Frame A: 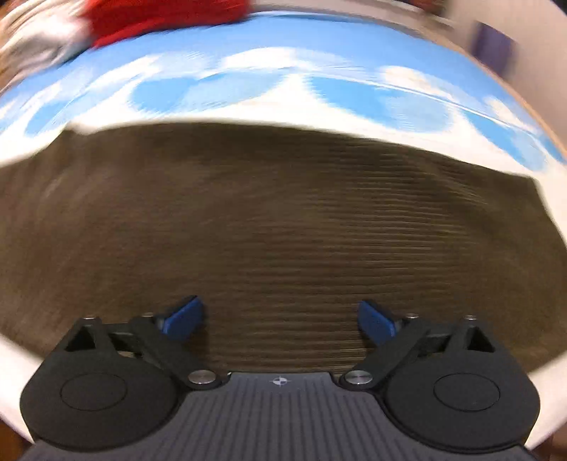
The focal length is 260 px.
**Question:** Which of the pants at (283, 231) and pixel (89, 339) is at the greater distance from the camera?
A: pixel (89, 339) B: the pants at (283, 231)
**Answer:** B

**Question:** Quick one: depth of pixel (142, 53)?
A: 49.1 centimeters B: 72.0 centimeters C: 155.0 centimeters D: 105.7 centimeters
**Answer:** A

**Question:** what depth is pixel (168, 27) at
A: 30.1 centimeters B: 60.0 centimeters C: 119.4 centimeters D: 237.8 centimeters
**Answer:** B

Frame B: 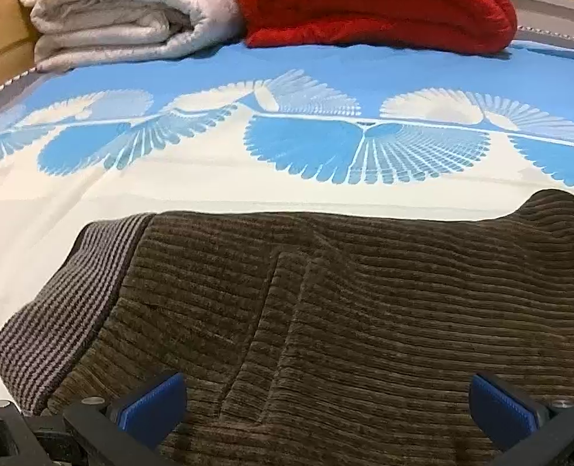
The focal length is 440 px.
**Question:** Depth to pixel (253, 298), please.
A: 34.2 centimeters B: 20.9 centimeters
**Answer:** B

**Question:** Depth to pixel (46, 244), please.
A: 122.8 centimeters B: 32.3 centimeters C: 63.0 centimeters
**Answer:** B

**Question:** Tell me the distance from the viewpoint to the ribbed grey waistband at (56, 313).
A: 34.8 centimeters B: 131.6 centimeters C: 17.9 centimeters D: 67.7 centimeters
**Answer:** C

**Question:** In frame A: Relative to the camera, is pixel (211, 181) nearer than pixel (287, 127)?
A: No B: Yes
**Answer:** B

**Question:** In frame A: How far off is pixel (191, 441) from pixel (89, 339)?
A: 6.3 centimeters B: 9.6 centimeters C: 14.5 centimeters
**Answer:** A

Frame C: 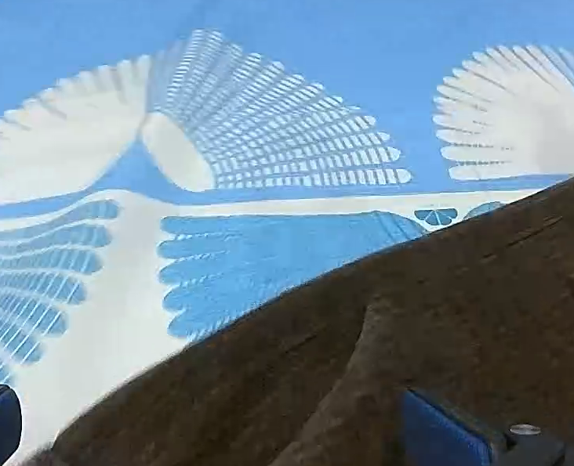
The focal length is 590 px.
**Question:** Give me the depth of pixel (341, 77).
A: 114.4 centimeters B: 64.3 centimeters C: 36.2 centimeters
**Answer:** C

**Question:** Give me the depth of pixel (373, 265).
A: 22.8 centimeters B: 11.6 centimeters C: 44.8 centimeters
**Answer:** A

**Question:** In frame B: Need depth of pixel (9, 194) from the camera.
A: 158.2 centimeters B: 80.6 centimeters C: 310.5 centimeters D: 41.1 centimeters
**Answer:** D

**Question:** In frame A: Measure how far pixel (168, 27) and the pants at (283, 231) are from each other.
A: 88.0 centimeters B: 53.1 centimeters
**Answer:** A

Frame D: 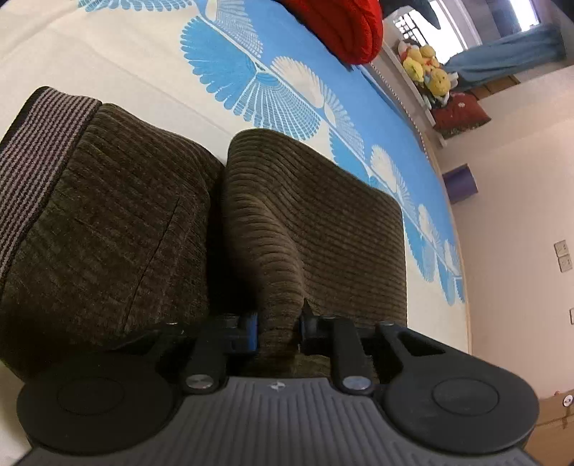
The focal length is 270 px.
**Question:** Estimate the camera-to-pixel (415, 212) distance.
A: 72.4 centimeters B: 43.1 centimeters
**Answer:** A

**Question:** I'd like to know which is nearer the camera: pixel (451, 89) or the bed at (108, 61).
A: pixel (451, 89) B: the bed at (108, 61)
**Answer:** B

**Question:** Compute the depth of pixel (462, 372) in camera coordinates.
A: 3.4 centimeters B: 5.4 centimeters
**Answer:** B

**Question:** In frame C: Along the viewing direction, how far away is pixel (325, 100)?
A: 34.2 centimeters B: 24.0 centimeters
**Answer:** A

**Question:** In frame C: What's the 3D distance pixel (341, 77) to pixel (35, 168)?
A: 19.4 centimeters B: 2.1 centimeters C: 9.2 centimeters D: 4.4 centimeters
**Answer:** A

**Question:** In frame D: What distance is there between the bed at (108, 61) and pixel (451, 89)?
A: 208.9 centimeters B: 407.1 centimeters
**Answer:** A

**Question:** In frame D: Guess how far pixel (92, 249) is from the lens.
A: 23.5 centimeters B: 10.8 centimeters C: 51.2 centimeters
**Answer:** B

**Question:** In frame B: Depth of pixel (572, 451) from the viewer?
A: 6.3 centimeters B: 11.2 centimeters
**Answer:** A

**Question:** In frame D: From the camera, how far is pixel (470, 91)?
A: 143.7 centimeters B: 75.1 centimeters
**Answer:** A

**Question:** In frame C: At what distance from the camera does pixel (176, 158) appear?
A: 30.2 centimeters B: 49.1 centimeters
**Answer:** A

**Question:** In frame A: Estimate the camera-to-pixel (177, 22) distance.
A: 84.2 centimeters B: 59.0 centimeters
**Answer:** B

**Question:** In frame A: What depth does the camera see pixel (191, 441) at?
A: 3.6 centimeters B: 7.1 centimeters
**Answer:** A

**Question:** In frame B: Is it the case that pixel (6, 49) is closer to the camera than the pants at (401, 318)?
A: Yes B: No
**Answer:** B

